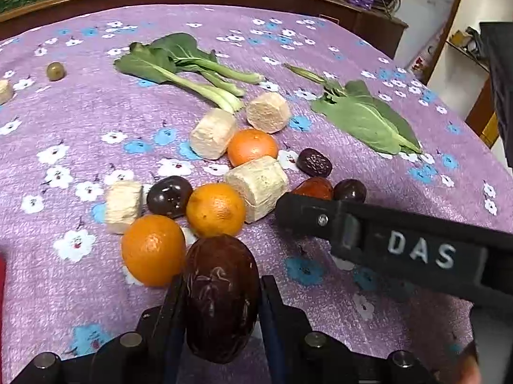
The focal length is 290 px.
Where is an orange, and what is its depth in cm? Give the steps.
Position in the image: (154, 240)
Endpoints: (153, 214), (153, 286)
Size in pixels = 286 − 214 = 72 px
True size ≈ 3.5 cm
Distance = focal length × true size ÷ size in pixels = 290 × 3.5 ÷ 72 = 14.1 cm
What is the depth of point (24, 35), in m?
0.390
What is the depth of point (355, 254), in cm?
8.2
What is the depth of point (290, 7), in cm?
112.4
